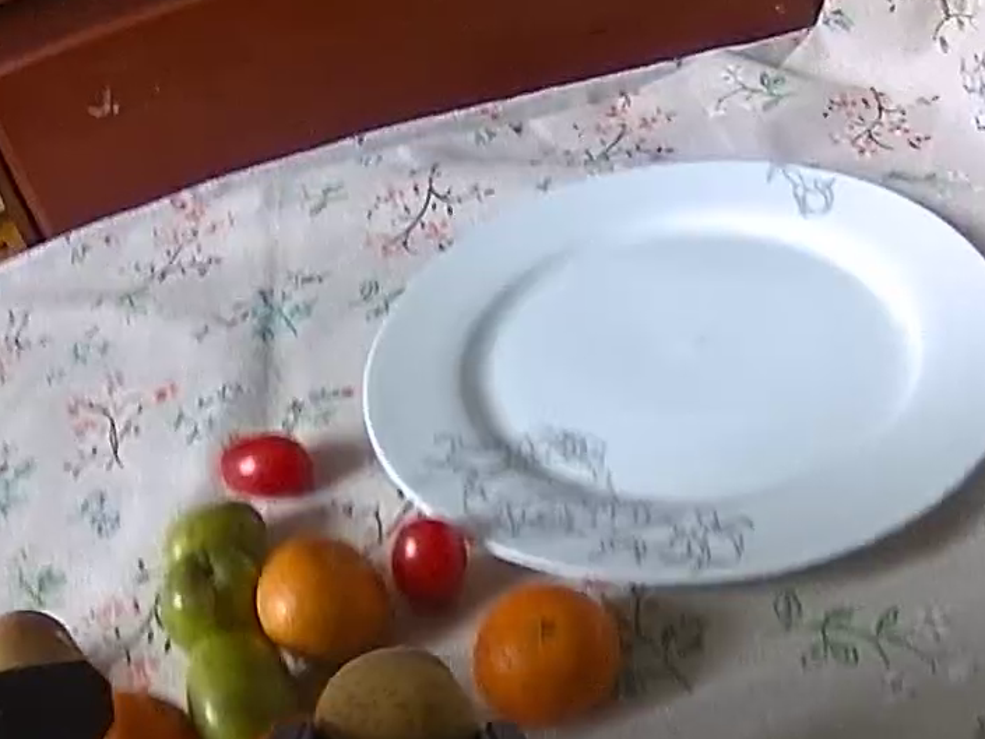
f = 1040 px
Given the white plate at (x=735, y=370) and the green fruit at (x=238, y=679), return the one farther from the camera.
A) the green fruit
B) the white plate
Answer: B
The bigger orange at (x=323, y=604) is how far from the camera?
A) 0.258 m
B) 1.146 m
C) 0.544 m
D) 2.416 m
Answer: A
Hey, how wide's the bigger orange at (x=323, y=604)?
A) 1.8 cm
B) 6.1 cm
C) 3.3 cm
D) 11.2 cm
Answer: C
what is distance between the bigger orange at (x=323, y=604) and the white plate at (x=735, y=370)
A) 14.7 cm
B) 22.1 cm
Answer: A
